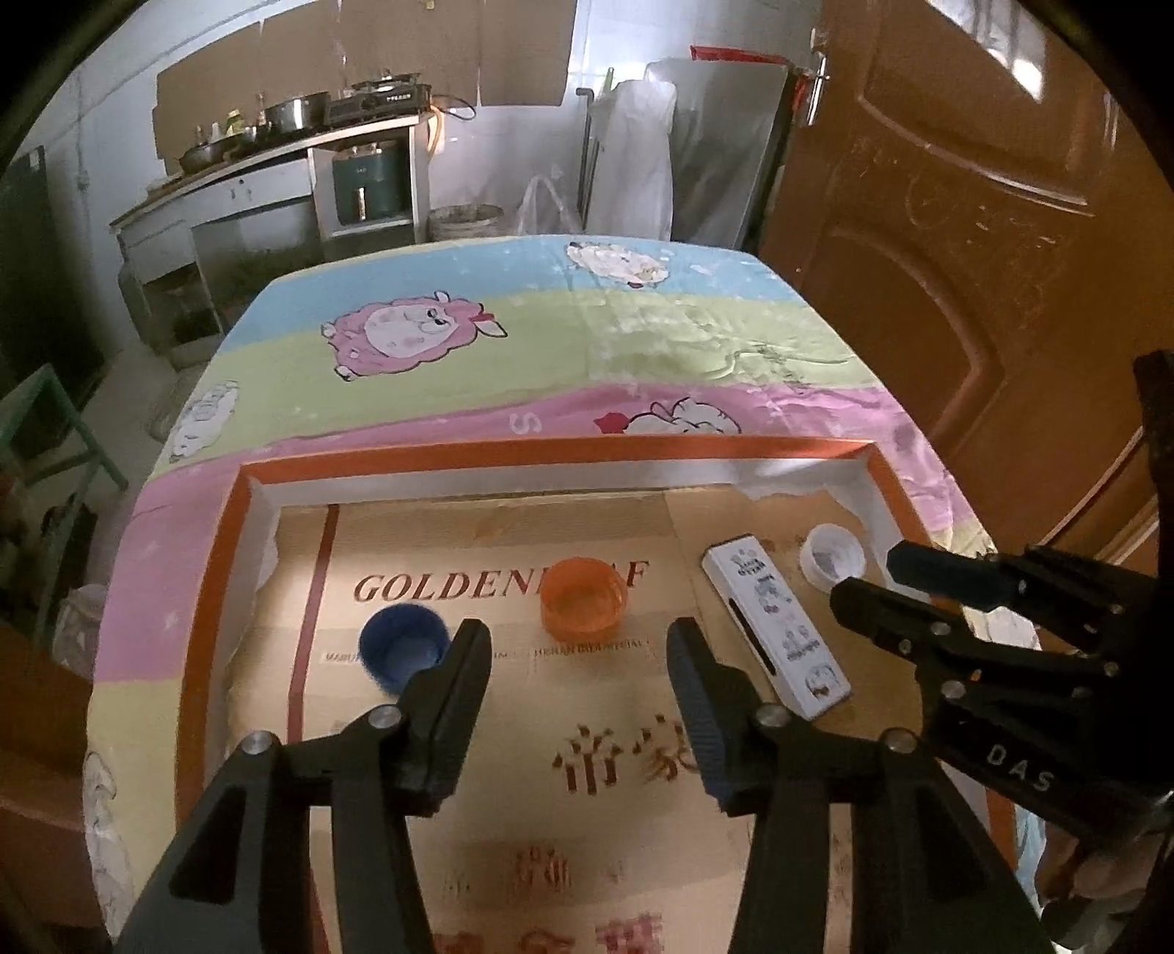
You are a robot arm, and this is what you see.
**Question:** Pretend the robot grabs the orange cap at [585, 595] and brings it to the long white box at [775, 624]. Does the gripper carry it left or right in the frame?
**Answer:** Right

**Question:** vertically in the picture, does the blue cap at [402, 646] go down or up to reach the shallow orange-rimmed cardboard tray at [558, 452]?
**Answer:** Up

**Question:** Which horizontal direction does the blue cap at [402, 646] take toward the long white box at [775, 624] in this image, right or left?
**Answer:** Right

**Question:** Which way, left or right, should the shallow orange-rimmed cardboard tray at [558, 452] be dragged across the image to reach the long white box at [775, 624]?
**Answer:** Right

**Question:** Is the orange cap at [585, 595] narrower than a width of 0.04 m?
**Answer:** Yes

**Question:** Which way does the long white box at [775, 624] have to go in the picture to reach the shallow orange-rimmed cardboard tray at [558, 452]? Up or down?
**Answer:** Up

